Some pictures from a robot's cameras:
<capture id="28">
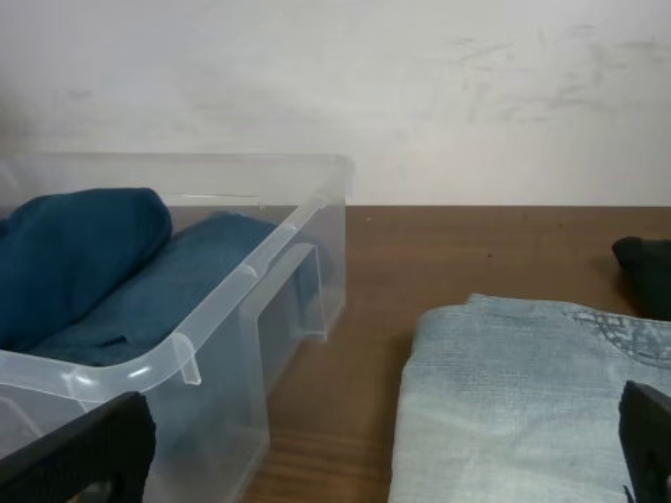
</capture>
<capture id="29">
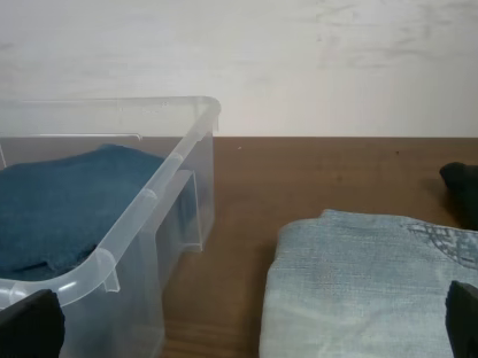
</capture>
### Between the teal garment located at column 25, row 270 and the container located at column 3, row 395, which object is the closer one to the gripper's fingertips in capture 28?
the container

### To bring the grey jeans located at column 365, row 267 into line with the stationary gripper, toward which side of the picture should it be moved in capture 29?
left

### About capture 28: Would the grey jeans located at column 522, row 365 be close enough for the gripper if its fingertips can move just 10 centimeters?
no

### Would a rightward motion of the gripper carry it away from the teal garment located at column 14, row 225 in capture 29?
yes

